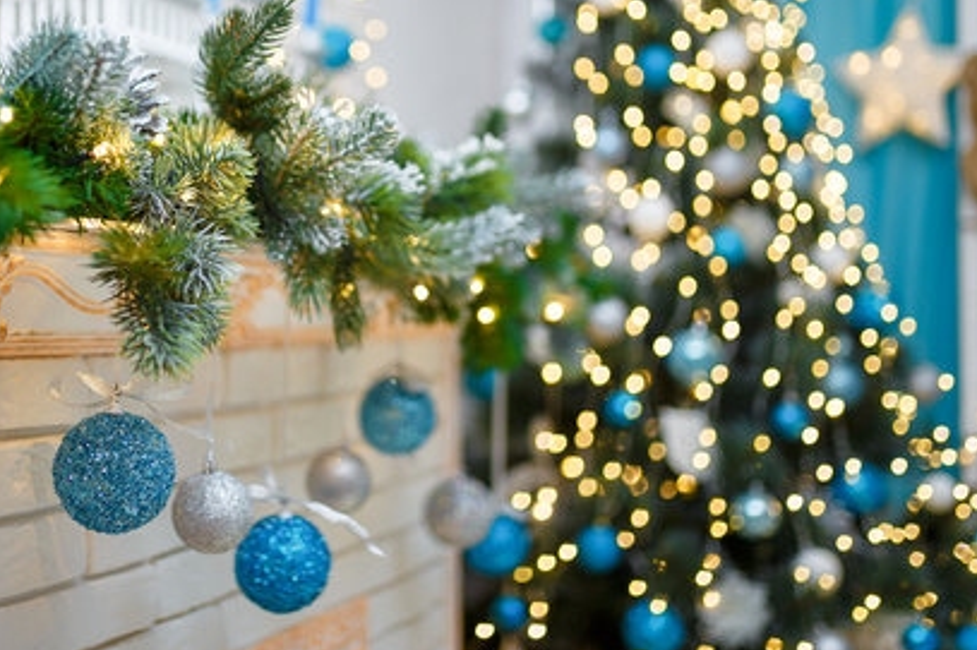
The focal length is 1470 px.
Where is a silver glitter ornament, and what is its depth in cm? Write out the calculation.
Pixel: (212, 512)
Endpoints: (202, 552), (219, 473)
Size in the image = sqrt((219 - 202)^2 + (552 - 473)^2) = 81 px
True size: about 7.4 cm
Depth = focal length * true size / size in the image = 1470 * 7.4 / 81 = 134.3 cm
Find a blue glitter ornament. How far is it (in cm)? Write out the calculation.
Pixel: (114, 473)
Endpoints: (68, 512), (159, 432)
Size in the image = sqrt((159 - 68)^2 + (512 - 432)^2) = 121 px
True size: about 10.2 cm
Depth = focal length * true size / size in the image = 1470 * 10.2 / 121 = 123.9 cm
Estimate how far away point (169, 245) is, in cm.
118.3
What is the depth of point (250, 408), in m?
1.740
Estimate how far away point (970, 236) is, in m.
2.748
